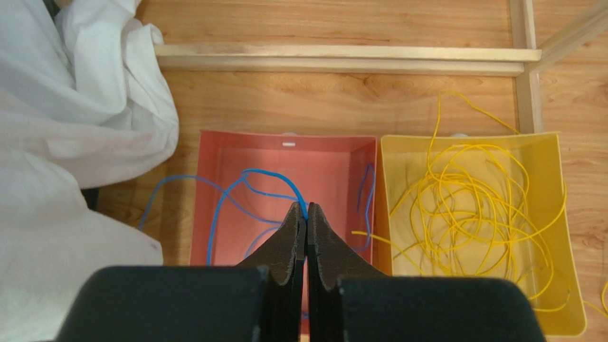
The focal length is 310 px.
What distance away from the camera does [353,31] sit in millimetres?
403

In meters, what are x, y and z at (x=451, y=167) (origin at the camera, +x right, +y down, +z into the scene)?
(0.172, -0.007, 0.370)

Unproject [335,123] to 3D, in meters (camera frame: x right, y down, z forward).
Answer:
(0.033, -0.063, 0.385)

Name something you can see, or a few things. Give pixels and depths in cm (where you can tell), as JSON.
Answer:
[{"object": "thin blue wire", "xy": [227, 191]}, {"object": "yellow plastic tray", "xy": [468, 140], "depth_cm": 31.6}, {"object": "salmon-pink plastic tray", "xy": [285, 144], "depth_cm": 34.4}]

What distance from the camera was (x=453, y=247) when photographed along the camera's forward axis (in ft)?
1.158

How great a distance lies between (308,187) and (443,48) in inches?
8.71

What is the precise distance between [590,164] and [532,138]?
0.116 metres

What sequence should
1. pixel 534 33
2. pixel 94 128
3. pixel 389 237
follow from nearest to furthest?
pixel 94 128, pixel 389 237, pixel 534 33

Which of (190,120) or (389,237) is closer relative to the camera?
(389,237)

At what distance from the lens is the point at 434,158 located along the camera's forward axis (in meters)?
0.373

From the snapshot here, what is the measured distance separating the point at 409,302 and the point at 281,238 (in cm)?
7.0

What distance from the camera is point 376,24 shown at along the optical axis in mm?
404

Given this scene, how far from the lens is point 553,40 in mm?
327

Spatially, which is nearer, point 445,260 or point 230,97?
point 445,260

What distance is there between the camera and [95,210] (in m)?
0.365

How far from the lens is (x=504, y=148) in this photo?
14.41 inches

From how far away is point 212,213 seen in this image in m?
0.360

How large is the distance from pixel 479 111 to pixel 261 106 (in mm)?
274
